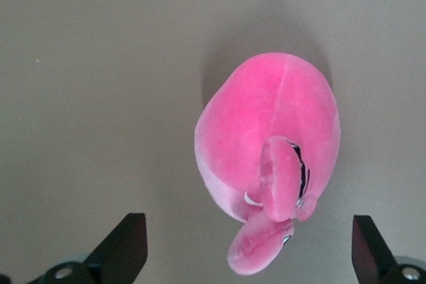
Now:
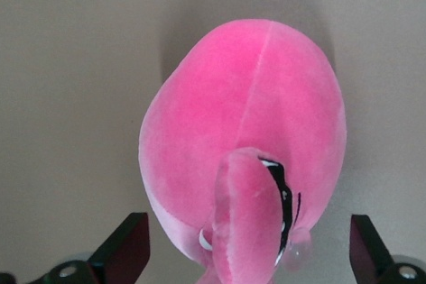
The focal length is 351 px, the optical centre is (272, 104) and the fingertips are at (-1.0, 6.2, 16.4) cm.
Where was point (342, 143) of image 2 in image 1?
[337, 138]
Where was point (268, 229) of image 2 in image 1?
[294, 178]
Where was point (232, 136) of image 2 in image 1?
[266, 131]
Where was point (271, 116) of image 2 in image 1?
[290, 119]
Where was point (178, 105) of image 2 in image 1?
[228, 111]
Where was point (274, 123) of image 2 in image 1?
[293, 123]
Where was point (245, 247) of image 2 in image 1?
[282, 187]
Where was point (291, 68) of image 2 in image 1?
[302, 87]
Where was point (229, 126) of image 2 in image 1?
[264, 125]
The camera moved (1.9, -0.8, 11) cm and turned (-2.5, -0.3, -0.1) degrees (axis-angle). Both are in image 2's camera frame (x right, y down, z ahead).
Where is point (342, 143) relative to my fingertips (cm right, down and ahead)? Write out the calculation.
In image 1: (337, 138)
Lens distortion: small
Without the rotation = (337, 138) rotated by (2.5, 0.3, 0.1) degrees = (339, 123)
Disparity in y = 123 − 143 = -20 px
Pixels from centre = 123 − 104 = 19 px
Depth = (focal length × move down − pixels from centre × move ahead) / disparity = (351 × (-0.8) − 19 × 11) / (-20) = (-280.8 − 209) / (-20) = -489.8 / (-20) = 24.5 cm
Right of the camera = (x − centre x) × depth / focal length = (342 − 272) × 24.5 / 351 = 4.9 cm
Down from the camera = (y − centre y) × depth / focal length = (143 − 104) × 24.5 / 351 = 2.7 cm
Offset = (right, down, depth) − fingertips = (4.9, 2.7, 24.5) − (-1.0, 6.2, 16.4) = (5.9, -3.5, 8.1) cm
Between the fingers? no
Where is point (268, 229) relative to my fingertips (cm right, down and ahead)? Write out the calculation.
In image 1: (294, 178)
Lens distortion: small
Without the rotation = (294, 178) rotated by (2.5, 0.3, 0.1) degrees = (296, 162)
Disparity in y = 162 − 229 = -67 px
Pixels from centre = 162 − 104 = 58 px
Depth = (focal length × move down − pixels from centre × move ahead) / disparity = (351 × (-0.8) − 58 × 11) / (-67) = (-280.8 − 638) / (-67) = -918.8 / (-67) = 13.7 cm
Right of the camera = (x − centre x) × depth / focal length = (268 − 272) × 13.7 / 351 = -0.2 cm
Down from the camera = (y − centre y) × depth / focal length = (229 − 104) × 13.7 / 351 = 4.9 cm
Offset = (right, down, depth) − fingertips = (-0.2, 4.9, 13.7) − (-1.0, 6.2, 16.4) = (0.8, -1.3, -2.7) cm
Between the fingers? maybe
